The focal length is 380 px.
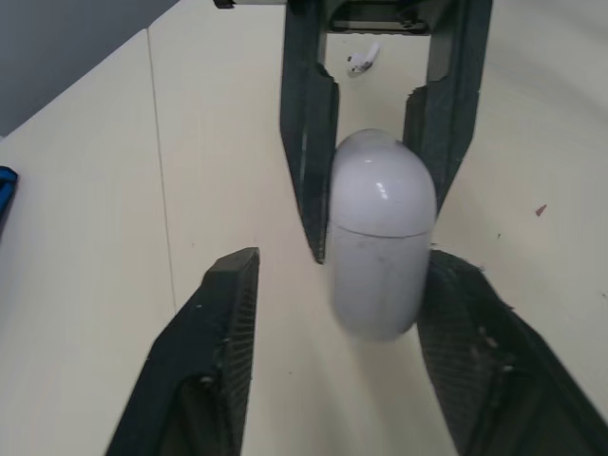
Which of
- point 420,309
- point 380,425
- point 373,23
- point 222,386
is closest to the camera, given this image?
point 222,386

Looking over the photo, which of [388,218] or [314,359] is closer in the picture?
[388,218]

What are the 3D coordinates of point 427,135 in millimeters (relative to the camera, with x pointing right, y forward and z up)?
(32, 96, 25)

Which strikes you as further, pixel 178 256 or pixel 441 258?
pixel 178 256

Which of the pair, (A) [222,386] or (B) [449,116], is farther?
(B) [449,116]

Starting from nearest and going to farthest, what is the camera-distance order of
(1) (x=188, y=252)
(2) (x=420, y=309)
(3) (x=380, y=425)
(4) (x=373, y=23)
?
(2) (x=420, y=309), (4) (x=373, y=23), (3) (x=380, y=425), (1) (x=188, y=252)

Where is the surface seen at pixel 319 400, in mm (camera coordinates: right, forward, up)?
(8, 195, -89)

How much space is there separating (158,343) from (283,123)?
64mm

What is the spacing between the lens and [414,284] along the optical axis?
7.7 centimetres

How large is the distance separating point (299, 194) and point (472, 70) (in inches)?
2.13

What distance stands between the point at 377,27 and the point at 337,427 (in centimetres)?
17.5

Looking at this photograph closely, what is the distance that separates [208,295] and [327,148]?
49 mm

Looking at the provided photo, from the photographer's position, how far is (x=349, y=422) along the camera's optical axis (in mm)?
183

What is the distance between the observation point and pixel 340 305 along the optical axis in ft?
0.263

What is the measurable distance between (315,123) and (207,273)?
48mm

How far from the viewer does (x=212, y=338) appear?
0.064m

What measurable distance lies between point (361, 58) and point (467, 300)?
276 mm

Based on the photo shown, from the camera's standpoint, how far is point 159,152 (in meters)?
0.385

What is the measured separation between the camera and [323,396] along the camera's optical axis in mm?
194

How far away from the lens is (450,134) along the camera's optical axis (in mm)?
96

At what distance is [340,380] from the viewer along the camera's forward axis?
7.65 inches

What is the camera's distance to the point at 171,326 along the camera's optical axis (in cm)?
6.8

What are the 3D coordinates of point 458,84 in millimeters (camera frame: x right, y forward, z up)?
(39, 94, 37)
